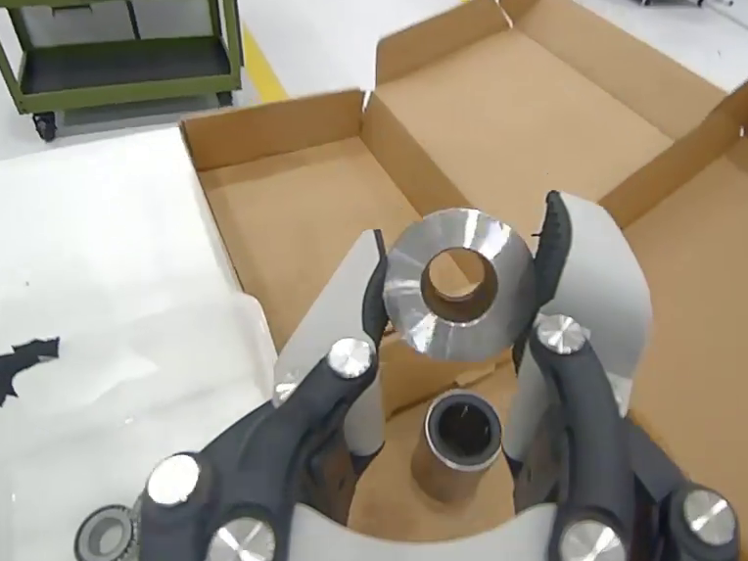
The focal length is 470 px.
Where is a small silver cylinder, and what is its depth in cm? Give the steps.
Position in the image: (460, 441)
Edge pixels: (422, 435), (494, 459)
Apparent size = sqrt((494 - 422)**2 + (459 - 435)**2) = 76 px
Physical size ~ 4.6 cm
Distance from the camera = focal length * physical size / apparent size = 470 * 4.6 / 76 = 28.4 cm
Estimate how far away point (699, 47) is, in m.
2.653
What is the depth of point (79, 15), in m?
1.434
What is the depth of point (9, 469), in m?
0.296
